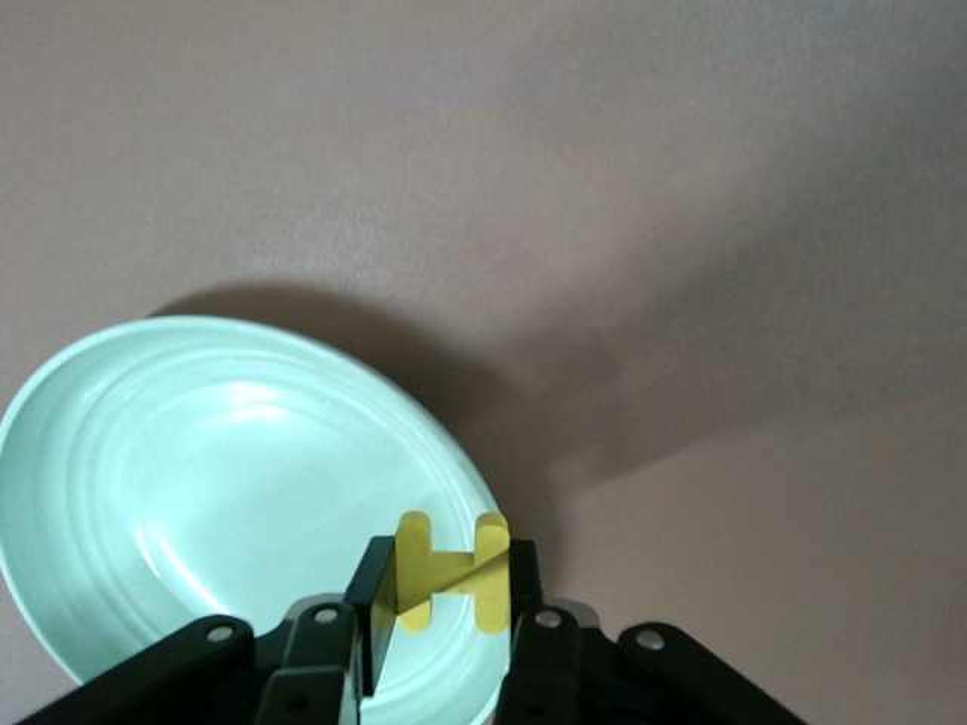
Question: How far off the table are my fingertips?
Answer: Approximately 53 mm

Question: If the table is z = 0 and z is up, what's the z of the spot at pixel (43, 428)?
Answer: Approximately 16 mm

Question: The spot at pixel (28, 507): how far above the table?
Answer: Approximately 18 mm

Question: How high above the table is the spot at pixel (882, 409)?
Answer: Approximately 0 mm

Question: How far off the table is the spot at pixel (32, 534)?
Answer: Approximately 18 mm

